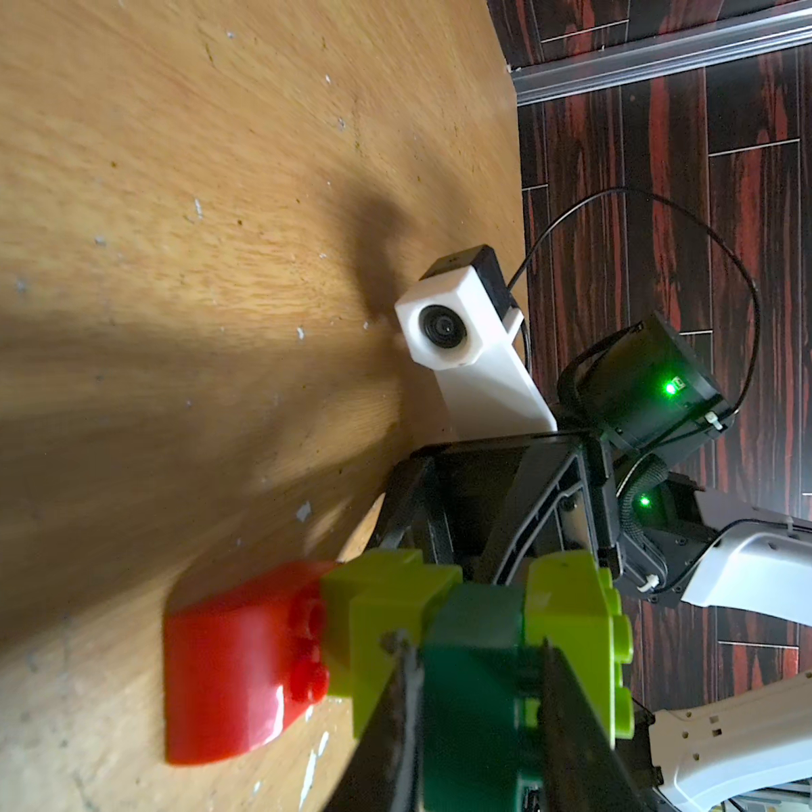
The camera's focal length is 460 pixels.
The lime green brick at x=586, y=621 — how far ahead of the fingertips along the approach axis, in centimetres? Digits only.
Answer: 0.8
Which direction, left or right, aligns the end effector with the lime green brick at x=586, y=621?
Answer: right
